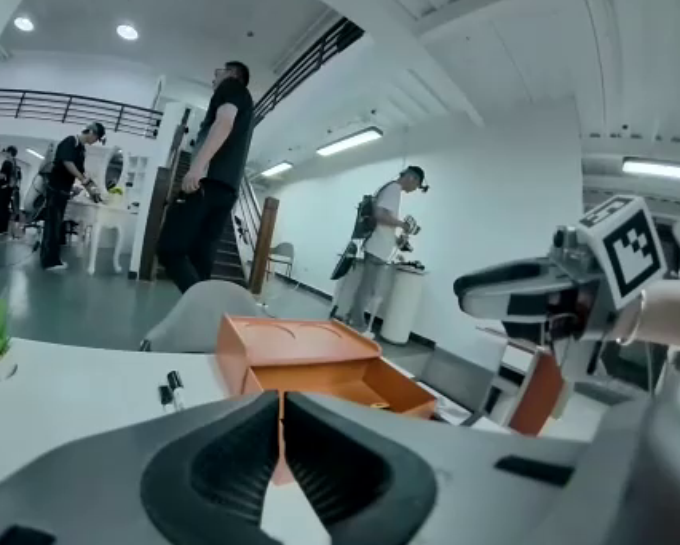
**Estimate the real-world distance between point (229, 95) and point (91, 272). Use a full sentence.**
The direct distance between point (229, 95) and point (91, 272) works out to 2.32 metres.

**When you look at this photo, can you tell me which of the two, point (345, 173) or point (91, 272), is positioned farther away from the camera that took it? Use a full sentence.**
Measured from the camera, the farther of point (345, 173) and point (91, 272) is point (345, 173).

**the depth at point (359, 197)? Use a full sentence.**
The image puts point (359, 197) at a depth of 3.47 metres.

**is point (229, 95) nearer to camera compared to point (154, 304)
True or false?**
true

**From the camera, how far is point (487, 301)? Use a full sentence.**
The camera is separated from point (487, 301) by 0.21 metres.

